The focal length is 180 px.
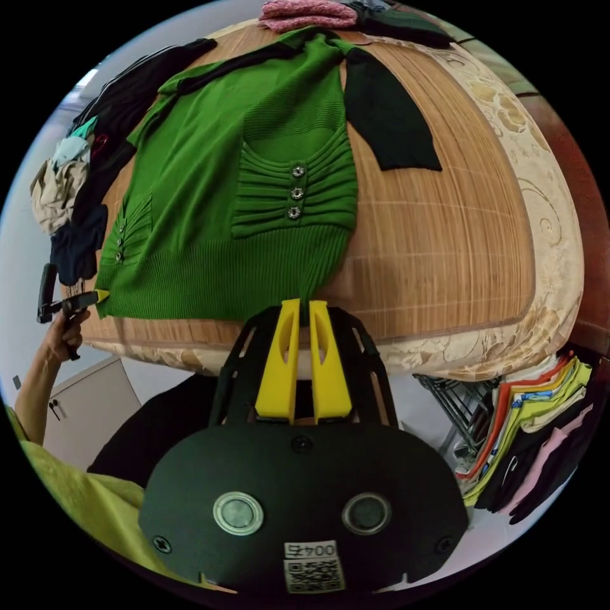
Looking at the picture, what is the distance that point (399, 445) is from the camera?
0.137ft

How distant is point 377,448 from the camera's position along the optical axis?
0.042 meters

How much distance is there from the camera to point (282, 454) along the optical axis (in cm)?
4.2

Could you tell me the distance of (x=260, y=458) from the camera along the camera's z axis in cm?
4.0

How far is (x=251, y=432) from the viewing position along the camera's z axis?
4.7 centimetres

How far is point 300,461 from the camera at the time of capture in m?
0.040

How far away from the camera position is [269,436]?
0.046 meters
